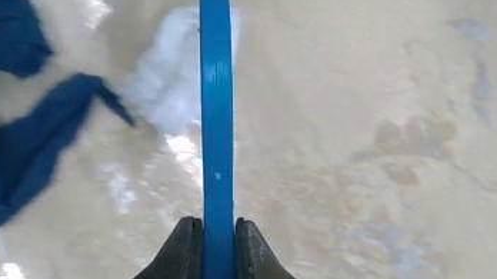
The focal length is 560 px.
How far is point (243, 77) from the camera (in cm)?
30.0
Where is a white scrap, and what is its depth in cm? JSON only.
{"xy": [179, 75], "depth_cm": 28.9}
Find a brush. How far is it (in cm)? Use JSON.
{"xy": [214, 98], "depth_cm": 13.8}
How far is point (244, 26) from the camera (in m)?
0.295
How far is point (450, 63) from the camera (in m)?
0.340
